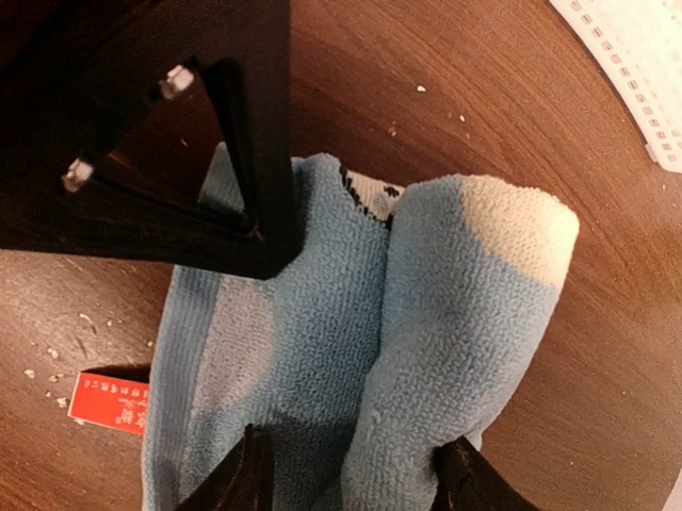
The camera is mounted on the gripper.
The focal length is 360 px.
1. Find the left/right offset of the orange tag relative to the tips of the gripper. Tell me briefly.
The lateral offset of the orange tag from the gripper fingertips is 7.6 cm left.
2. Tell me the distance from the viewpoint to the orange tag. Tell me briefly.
Seen from the camera, the orange tag lies at a depth of 8.9 cm.
